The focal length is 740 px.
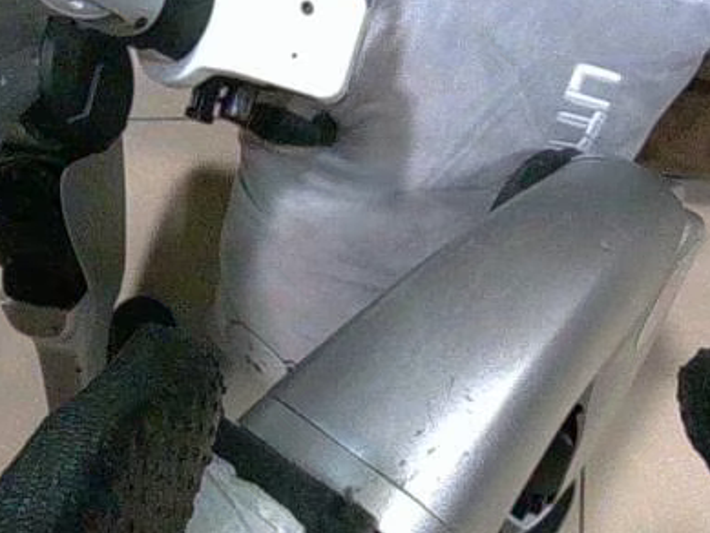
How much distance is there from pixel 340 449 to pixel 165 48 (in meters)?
0.219

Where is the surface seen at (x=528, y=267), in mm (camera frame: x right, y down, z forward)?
(53, 0, 223)

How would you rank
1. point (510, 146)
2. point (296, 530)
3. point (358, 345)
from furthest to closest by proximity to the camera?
1. point (510, 146)
2. point (358, 345)
3. point (296, 530)

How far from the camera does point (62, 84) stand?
425 mm

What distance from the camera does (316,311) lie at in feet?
1.606

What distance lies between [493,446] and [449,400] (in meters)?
0.017

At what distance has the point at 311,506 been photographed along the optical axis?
16.8 cm

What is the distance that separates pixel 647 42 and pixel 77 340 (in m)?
0.427

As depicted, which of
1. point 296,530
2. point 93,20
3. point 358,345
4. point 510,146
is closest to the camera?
point 296,530

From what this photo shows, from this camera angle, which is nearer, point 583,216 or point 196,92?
point 583,216

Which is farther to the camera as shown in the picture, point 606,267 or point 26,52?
point 26,52

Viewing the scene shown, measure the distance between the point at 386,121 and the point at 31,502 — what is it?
0.347m

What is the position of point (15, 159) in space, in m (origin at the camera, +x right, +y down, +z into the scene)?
(-0.206, -0.064, 0.467)

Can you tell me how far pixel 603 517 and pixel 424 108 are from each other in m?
0.364

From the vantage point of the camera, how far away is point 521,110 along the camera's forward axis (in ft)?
1.217

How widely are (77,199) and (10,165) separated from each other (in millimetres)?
44

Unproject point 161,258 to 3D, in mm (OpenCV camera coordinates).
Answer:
(-181, -7, 708)

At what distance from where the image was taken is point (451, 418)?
0.189 m

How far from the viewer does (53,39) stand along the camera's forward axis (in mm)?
419

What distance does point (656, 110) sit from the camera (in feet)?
1.233

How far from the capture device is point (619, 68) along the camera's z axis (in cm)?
35.3

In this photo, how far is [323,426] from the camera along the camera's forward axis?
190 millimetres

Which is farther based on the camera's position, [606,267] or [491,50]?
[491,50]
